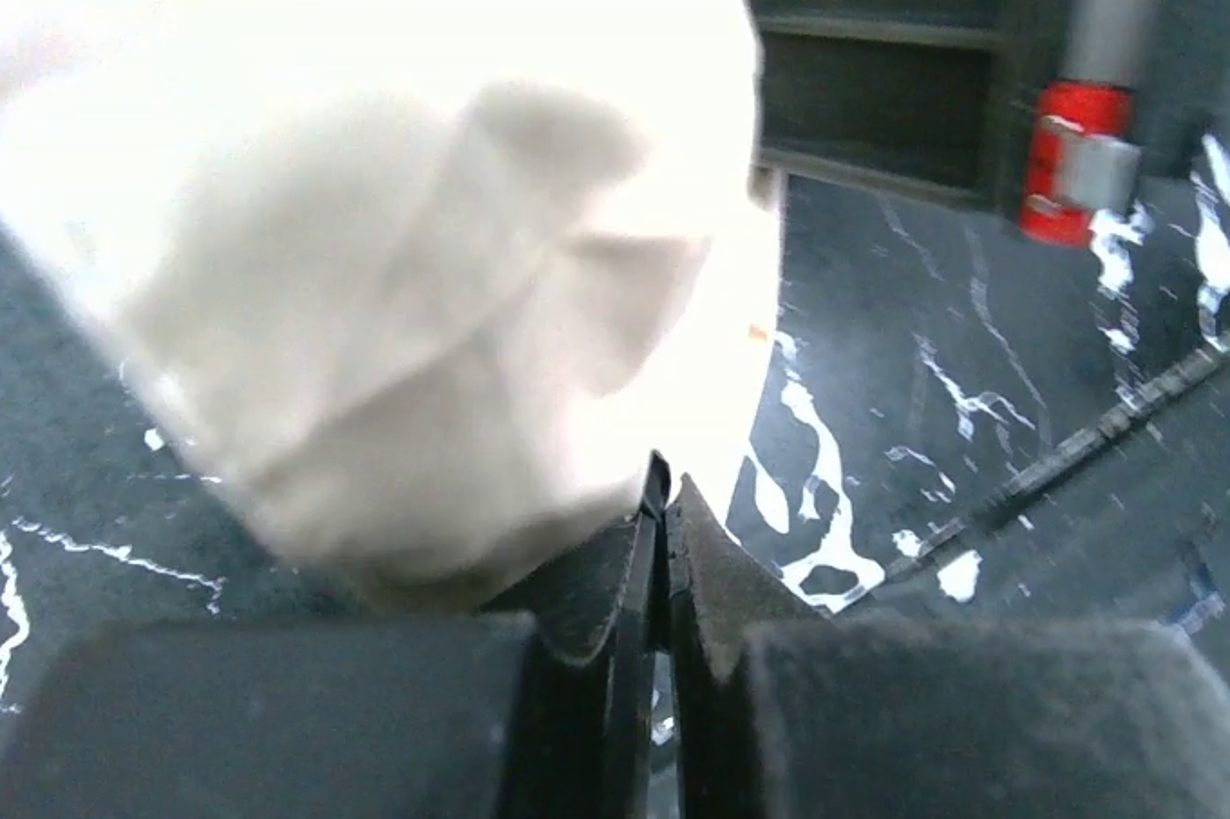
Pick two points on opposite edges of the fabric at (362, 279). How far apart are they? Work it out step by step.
Real size ≈ 14.6 cm
Endpoints: (48, 280), (777, 278)
Size in the image = √((777 - 48)² + (280 - 278)²) = 729 px
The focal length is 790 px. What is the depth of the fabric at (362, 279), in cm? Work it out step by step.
Distance from the camera = focal length × real size / size in the image = 790 × 14.6 / 729 = 15.8 cm
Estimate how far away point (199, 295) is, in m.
0.150
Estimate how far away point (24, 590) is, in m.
0.145
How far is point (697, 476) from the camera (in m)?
0.180
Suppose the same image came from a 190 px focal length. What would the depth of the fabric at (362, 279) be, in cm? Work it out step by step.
Distance from the camera = focal length × real size / size in the image = 190 × 14.6 / 729 = 3.8 cm
